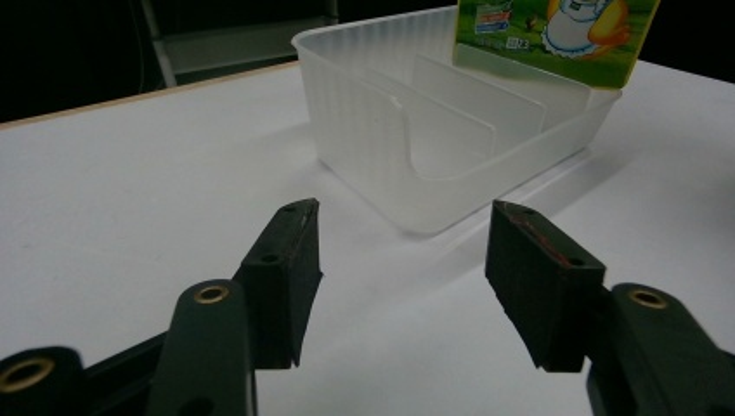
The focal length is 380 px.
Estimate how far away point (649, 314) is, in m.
0.062
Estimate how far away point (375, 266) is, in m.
0.221
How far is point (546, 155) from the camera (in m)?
0.270
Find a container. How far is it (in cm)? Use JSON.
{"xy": [437, 132], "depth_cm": 25.4}
